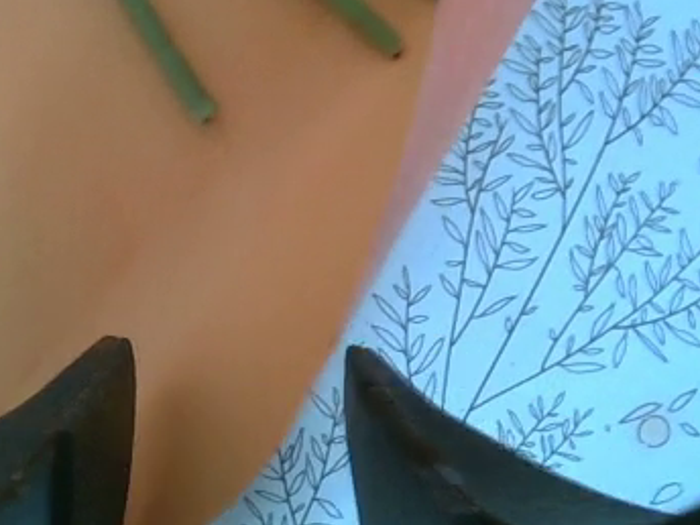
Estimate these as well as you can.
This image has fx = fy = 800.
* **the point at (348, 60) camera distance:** 0.174 meters.
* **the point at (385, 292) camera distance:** 0.177 meters.
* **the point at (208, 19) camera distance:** 0.168 meters.
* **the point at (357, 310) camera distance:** 0.175 meters.
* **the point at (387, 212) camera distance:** 0.177 meters.
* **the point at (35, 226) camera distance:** 0.160 meters.
